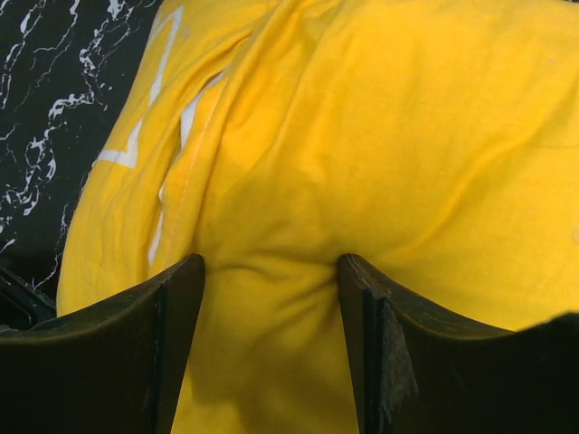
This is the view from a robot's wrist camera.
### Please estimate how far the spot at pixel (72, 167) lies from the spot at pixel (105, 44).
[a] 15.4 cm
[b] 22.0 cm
a

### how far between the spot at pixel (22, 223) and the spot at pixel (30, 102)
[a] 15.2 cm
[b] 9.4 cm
a

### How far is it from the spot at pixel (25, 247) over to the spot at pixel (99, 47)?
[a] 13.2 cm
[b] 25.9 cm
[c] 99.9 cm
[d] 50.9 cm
b

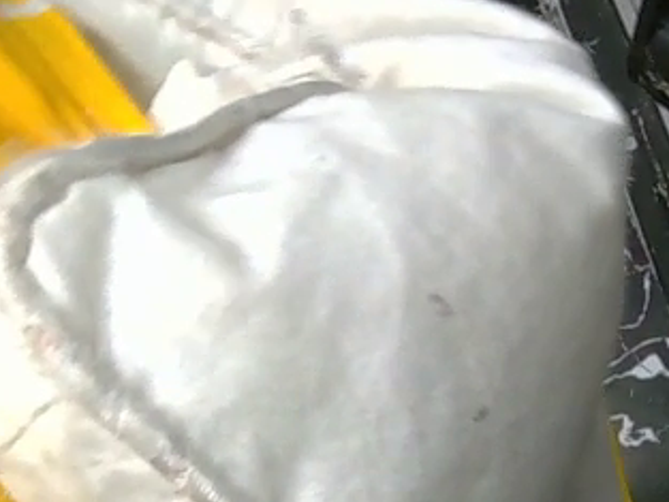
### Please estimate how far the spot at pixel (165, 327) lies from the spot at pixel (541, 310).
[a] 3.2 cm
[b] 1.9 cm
a

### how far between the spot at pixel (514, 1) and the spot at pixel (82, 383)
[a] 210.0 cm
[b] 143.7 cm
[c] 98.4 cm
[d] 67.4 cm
d

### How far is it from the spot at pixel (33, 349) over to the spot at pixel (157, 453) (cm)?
1.4 cm

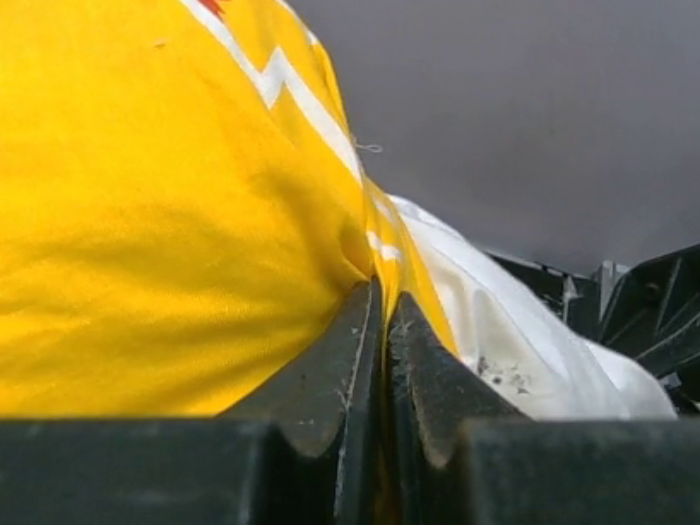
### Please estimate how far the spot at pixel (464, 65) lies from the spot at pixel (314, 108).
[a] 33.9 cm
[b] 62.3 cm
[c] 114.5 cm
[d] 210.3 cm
b

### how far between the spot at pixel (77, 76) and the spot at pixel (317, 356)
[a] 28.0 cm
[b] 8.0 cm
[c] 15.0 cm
b

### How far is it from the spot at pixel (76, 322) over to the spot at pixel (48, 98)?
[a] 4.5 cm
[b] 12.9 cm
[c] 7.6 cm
a

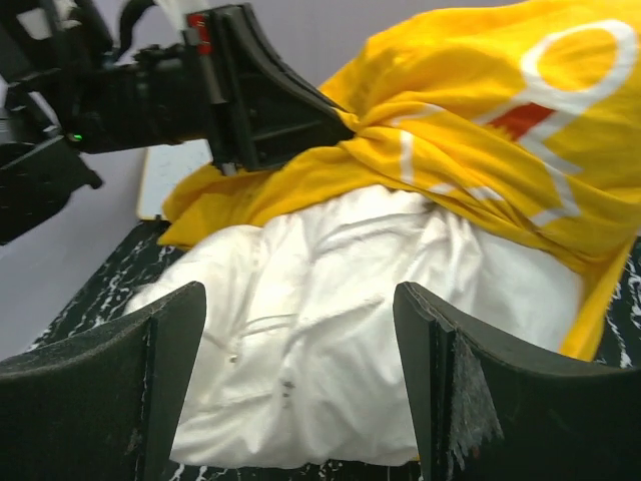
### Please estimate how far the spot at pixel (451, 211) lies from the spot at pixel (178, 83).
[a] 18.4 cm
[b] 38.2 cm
a

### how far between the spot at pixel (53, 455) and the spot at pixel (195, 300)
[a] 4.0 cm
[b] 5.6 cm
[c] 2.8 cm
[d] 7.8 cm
d

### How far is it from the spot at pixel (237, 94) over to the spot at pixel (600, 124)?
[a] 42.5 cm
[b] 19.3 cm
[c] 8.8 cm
b

